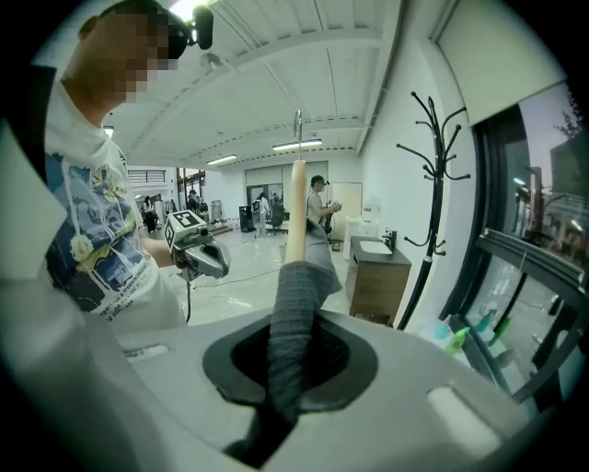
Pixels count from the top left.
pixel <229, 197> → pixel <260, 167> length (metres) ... 1.75
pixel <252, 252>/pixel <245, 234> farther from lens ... pixel <245, 234>
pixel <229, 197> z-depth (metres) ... 5.16
